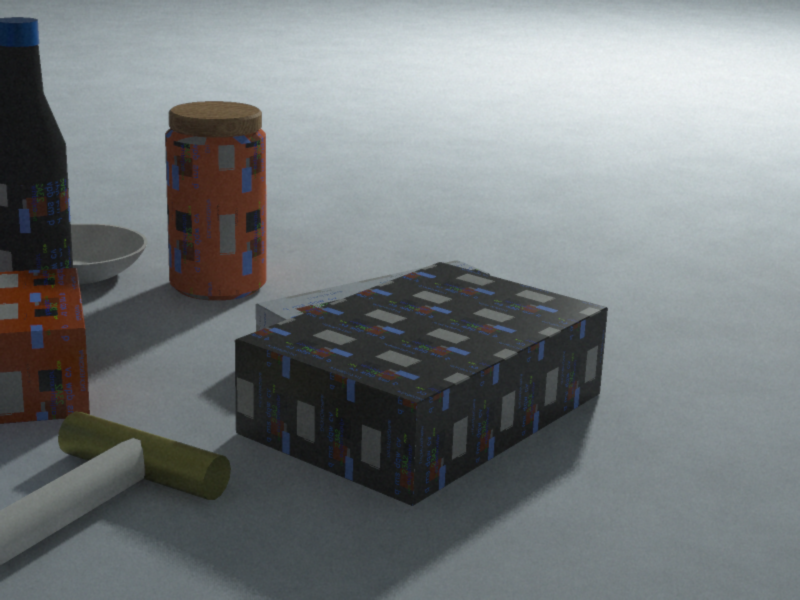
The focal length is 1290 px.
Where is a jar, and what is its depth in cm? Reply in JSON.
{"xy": [216, 199], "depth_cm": 103.3}
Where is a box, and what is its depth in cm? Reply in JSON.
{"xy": [418, 377], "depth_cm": 76.5}
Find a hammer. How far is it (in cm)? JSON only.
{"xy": [107, 477], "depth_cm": 73.3}
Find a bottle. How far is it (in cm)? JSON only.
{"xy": [30, 159], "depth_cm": 94.9}
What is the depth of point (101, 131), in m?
1.637
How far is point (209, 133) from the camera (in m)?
1.018
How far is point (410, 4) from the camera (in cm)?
294.6
